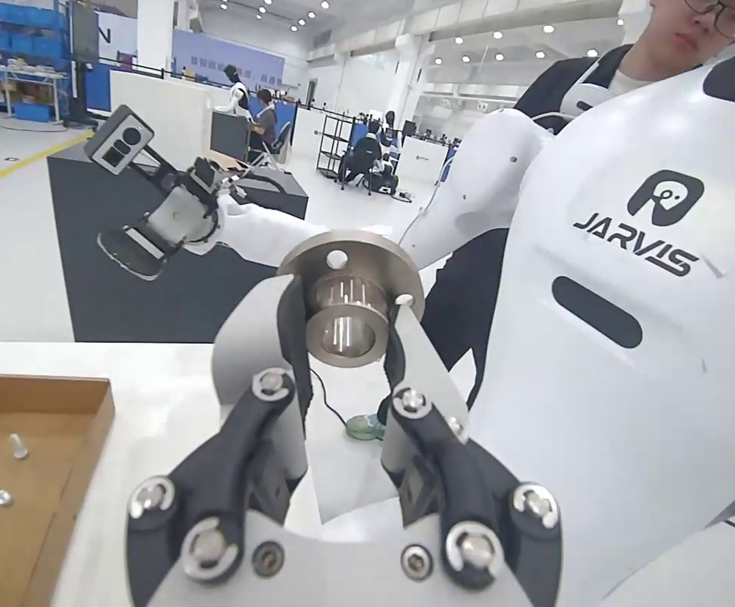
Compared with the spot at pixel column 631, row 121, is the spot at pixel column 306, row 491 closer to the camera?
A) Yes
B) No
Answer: B
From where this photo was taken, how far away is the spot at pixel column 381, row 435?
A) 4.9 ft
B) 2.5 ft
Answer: A
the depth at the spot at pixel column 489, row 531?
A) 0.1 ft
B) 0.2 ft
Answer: B
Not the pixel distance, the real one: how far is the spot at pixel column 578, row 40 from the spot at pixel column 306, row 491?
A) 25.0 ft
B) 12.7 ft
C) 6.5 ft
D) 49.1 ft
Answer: A
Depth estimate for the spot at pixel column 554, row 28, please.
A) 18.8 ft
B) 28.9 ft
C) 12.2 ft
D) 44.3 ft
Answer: A
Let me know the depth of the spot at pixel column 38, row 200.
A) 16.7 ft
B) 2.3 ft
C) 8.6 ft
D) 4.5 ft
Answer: C
